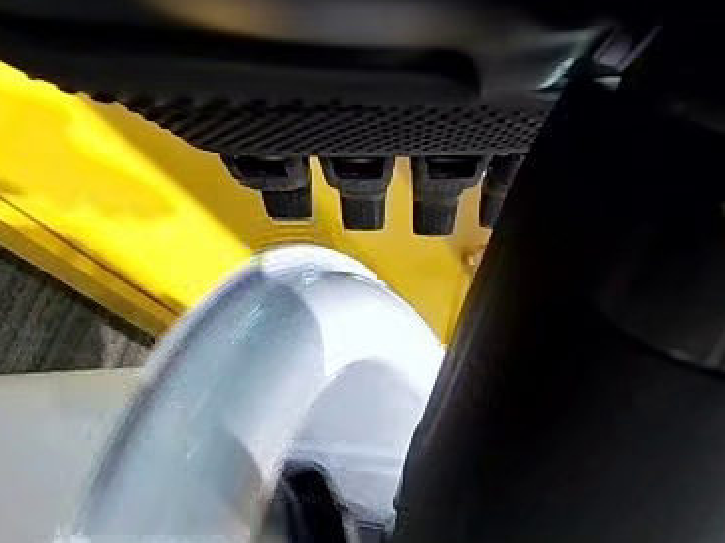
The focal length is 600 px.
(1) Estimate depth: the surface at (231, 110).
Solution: 0.077 m from the camera.
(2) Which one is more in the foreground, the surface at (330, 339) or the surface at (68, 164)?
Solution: the surface at (330, 339)
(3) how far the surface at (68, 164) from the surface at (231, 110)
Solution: roughly 0.438 m
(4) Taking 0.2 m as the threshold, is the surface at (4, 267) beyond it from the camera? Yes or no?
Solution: yes
